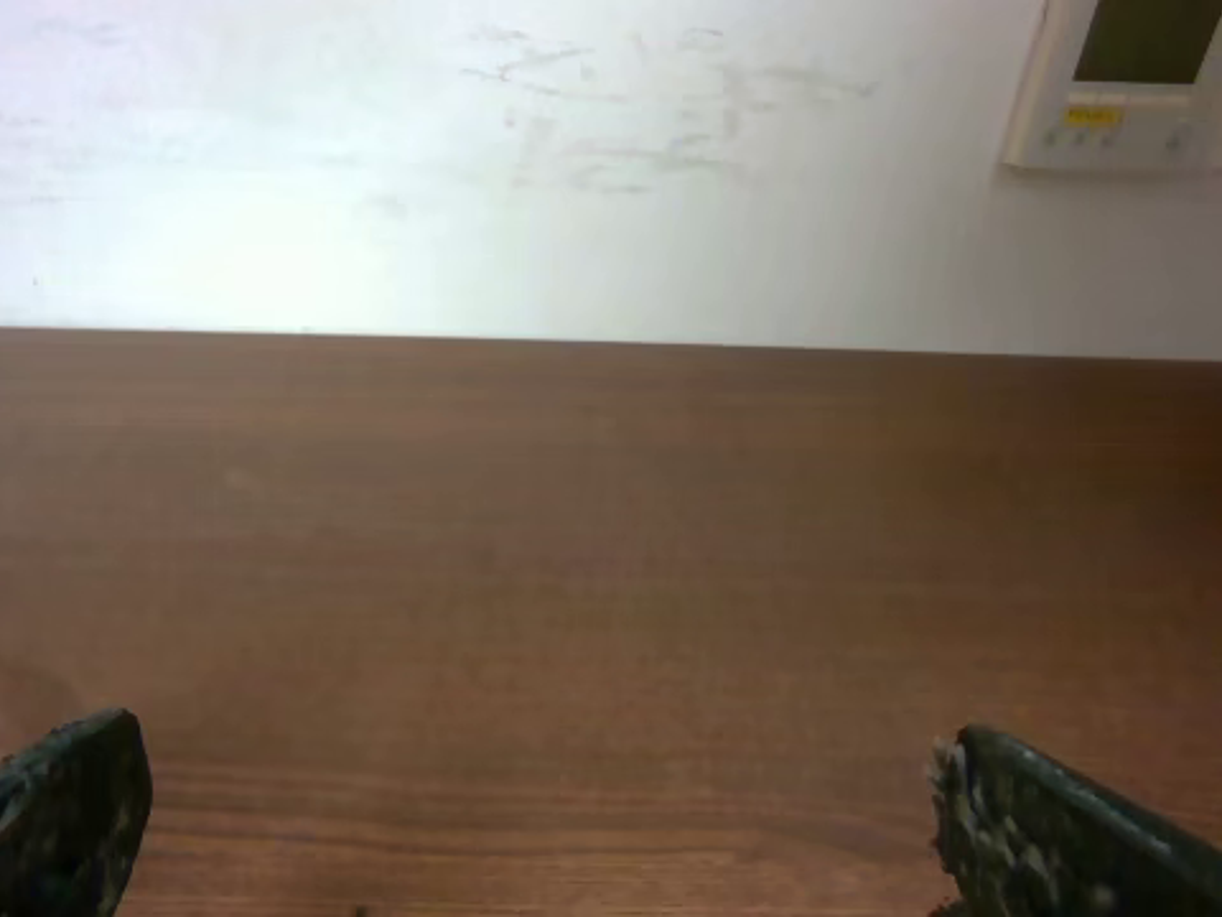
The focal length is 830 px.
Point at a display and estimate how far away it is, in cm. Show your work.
Location: (1157, 39)
Edge pixels: (1085, 42), (1210, 42)
Span in pixels = 1210 - 1085 = 125 px
Physical span ≈ 8.1 cm
Depth = focal length · physical span / span in pixels = 830 · 8.1 / 125 = 53.8 cm
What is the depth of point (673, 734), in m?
0.313
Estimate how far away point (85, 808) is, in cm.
8.2
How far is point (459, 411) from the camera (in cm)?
52.6
